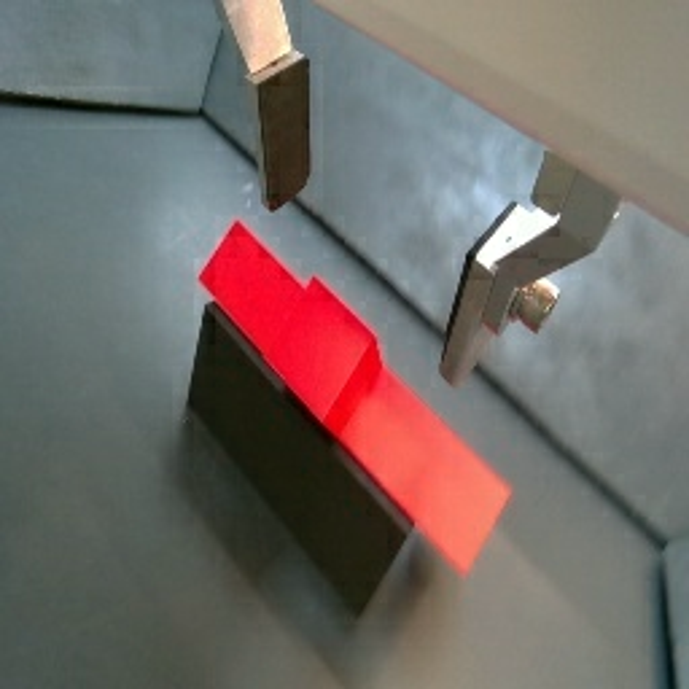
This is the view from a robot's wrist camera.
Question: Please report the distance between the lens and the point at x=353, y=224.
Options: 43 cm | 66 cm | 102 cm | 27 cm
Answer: 43 cm

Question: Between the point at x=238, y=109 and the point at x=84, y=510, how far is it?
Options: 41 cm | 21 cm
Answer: 41 cm

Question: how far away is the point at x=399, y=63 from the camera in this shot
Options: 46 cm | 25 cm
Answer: 46 cm

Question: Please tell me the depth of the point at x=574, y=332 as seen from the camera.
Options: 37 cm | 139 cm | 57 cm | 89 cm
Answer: 37 cm

